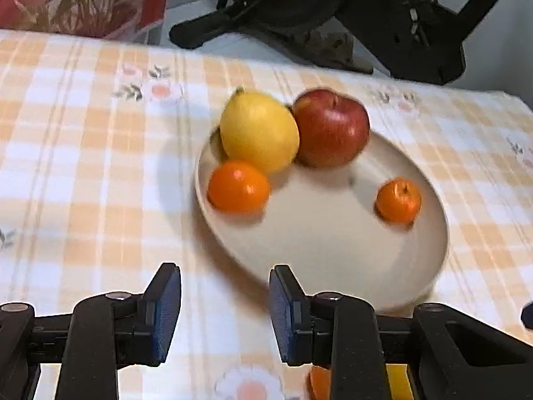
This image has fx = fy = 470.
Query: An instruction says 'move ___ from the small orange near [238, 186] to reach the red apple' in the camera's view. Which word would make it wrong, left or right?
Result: Left
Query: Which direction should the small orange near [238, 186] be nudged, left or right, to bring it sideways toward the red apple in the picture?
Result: Right
